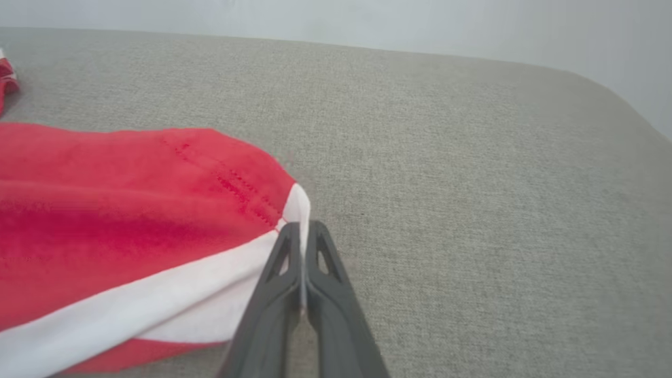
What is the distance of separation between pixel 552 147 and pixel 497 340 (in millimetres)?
163

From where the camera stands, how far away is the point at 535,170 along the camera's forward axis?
214mm

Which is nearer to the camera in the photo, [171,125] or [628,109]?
[171,125]

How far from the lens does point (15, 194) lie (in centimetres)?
13.1

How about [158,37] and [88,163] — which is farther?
[158,37]

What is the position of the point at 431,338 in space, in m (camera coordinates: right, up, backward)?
(0.038, -0.059, -0.127)

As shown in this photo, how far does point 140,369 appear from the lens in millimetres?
109

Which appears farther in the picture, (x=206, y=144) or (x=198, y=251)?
(x=206, y=144)

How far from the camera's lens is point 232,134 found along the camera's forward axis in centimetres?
20.5

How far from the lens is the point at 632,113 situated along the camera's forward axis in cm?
32.1

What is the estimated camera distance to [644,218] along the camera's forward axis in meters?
0.19

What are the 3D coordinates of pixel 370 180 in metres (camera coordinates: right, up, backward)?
(0.019, 0.005, -0.187)

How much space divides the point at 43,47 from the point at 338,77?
27.1 centimetres

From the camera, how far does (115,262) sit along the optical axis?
12.8cm

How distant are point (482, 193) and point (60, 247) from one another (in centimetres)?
20.9

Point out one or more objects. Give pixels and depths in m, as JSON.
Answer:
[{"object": "garment", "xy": [49, 224], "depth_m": 0.131}]

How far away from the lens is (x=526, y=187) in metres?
0.20

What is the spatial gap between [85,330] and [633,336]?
0.724 ft
